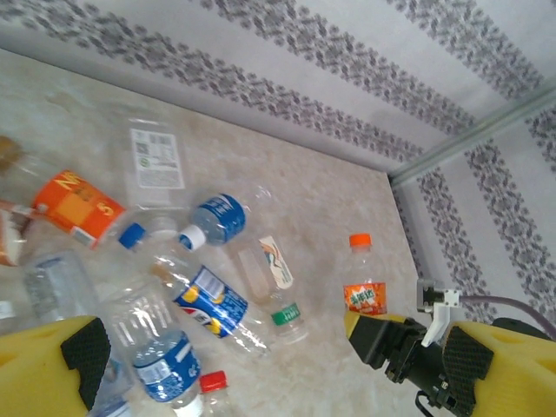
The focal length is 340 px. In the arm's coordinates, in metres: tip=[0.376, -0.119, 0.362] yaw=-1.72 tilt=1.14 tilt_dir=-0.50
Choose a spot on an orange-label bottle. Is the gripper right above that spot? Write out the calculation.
Orange-label bottle: pixel (76, 206)
Spot straight below the gripper: (58, 399)
Gap right in the image ~ -0.046 m, ignoring height (the point only appears right of the landing spot because of the viewpoint)
Gap up in the image ~ 0.173 m
Image right, in the arm's axes = (cos(yaw), sin(yaw)) = (cos(-1.72), sin(-1.72)) = (-0.149, -0.989)
Image up, in the arm's axes = (-sin(yaw), cos(yaw)) = (0.989, -0.149)
Move = gap right * image right + gap up * image up = -0.046 * (-0.149, -0.989) + 0.173 * (0.989, -0.149) = (0.178, 0.020) m
Target = tip + move = (0.376, -0.119) + (0.178, 0.020) = (0.554, -0.099) m
Length of the move = sqrt(0.178**2 + 0.020**2) = 0.179 m
Lined up (within 0.02 m)? 0.179 >= 0.02, so no
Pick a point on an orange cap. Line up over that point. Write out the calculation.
Orange cap: pixel (361, 239)
Spot straight below the gripper: (58, 399)
Gap right in the image ~ 0.299 m
Gap up in the image ~ 0.208 m
Image right, in the arm's axes = (cos(yaw), sin(yaw)) = (cos(-1.72), sin(-1.72)) = (-0.149, -0.989)
Image up, in the arm's axes = (-sin(yaw), cos(yaw)) = (0.989, -0.149)
Move = gap right * image right + gap up * image up = 0.299 * (-0.149, -0.989) + 0.208 * (0.989, -0.149) = (0.161, -0.327) m
Target = tip + move = (0.376, -0.119) + (0.161, -0.327) = (0.537, -0.446) m
Length of the move = sqrt(0.161**2 + (-0.327)**2) = 0.364 m
Lined up to begin with (within 0.02 m)? 0.364 >= 0.02, so no
